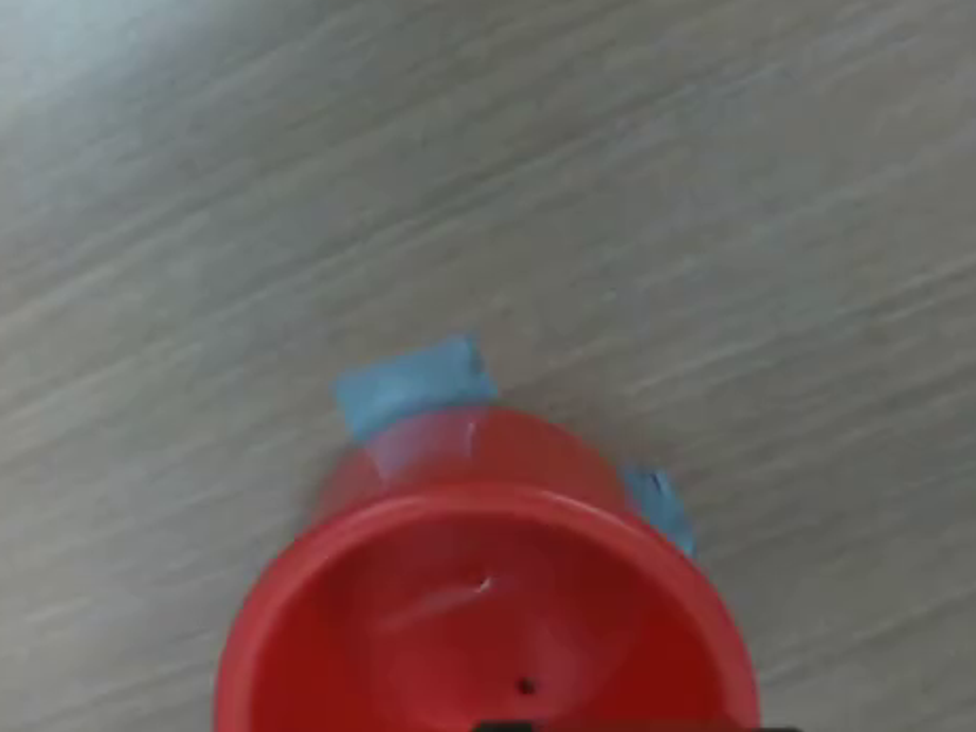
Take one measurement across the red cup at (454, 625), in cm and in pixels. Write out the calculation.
Physical span ~ 8.5 cm
Edges: (217, 729), (661, 536)
Span in pixels = sqrt((661 - 217)**2 + (729 - 536)**2) = 484 px
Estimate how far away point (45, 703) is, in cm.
31.4
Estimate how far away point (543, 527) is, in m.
0.286
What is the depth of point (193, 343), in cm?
28.9
